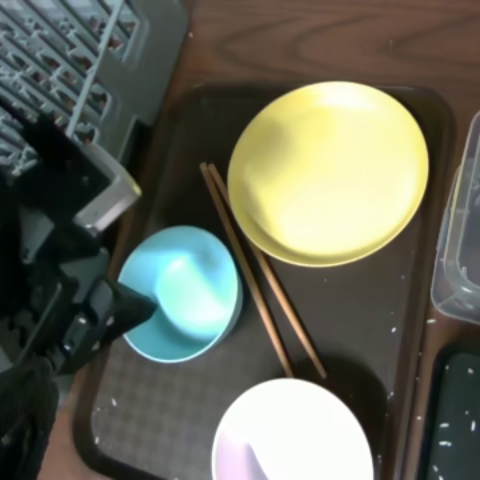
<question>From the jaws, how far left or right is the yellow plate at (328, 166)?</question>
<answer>I'd say 6 cm to the right.</answer>
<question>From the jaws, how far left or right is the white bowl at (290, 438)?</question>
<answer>I'd say 2 cm to the right.</answer>
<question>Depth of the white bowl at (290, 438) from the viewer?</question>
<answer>Close to 34 cm.</answer>
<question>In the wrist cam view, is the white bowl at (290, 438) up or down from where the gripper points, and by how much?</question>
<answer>Shift 22 cm down to line up.</answer>
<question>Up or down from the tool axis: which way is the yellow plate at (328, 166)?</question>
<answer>Go down.</answer>
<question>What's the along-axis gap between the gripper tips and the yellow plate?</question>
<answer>Looks like 34 cm.</answer>
